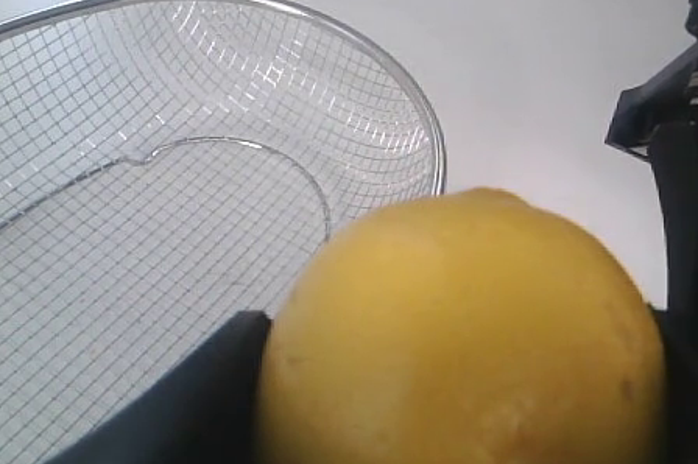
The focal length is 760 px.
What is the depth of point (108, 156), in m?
0.35
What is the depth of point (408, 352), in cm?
8.8
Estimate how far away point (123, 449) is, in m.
0.08
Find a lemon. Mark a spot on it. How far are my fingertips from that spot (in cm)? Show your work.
Where the fingertips would meet: at (458, 364), depth: about 12.0 cm
Lemon: at (460, 390), depth: about 8.6 cm
Ahead = object depth - fingertip depth = 8.6 - 12.0 = -3.4 cm
Right of the fingertips: about 0.0 cm
Down from the fingertips: about -0.6 cm
Straight-line distance = sqrt(ahead^2 + right^2 + down^2) = sqrt((-3.4)^2 + 0.0^2 + (-0.6)^2) = 3.5 cm
